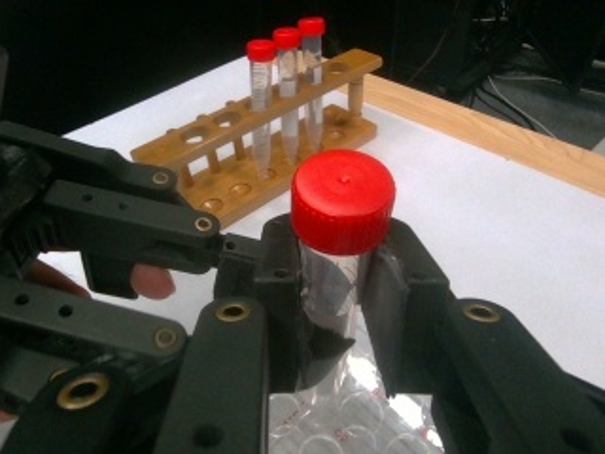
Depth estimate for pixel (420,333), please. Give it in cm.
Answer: It's 7.5 centimeters away.
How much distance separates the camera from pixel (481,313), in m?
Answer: Pixel (481,313) sits about 0.071 meters away.
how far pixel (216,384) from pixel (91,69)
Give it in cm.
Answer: Best guess: 105.6 centimeters.
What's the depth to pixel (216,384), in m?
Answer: I'd estimate 0.052 meters.
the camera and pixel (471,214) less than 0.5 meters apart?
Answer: Yes.
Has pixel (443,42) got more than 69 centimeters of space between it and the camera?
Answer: Yes.
